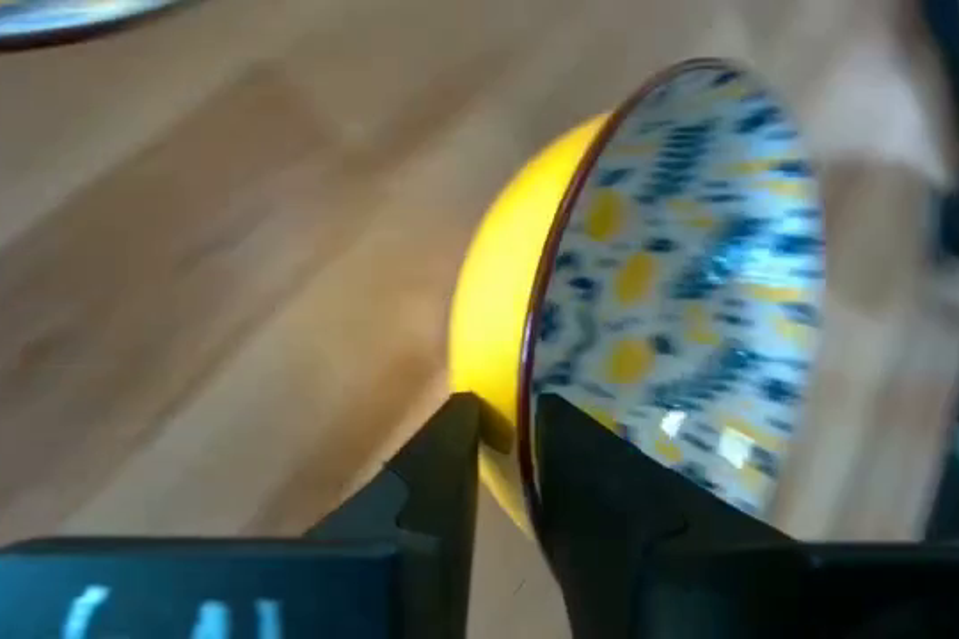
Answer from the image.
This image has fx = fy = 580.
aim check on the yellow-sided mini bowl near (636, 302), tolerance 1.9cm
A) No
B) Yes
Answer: A)
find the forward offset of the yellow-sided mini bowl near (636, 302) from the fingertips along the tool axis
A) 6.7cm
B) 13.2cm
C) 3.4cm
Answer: A)
